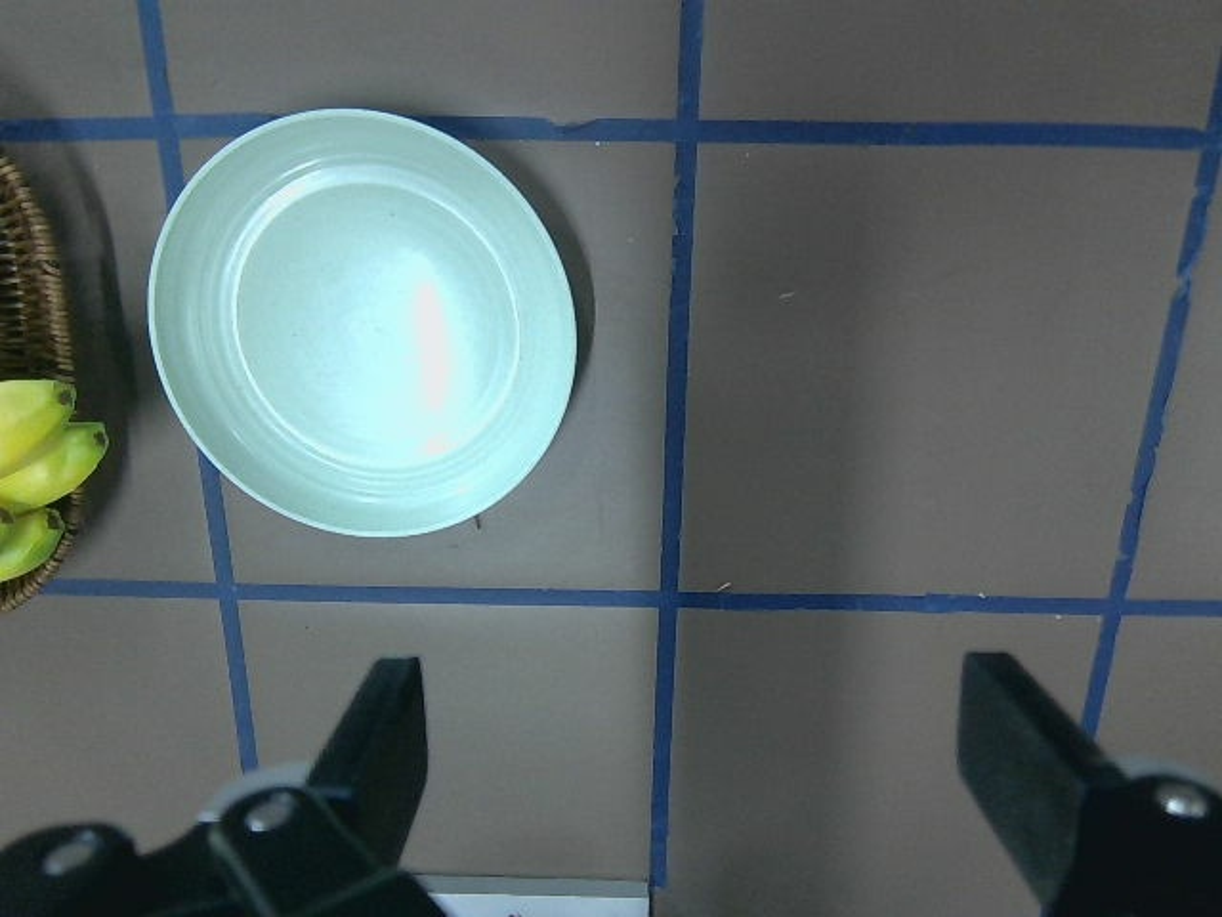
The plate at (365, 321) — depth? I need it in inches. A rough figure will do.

I'd say 17in.

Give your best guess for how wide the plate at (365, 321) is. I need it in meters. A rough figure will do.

0.20m, roughly.

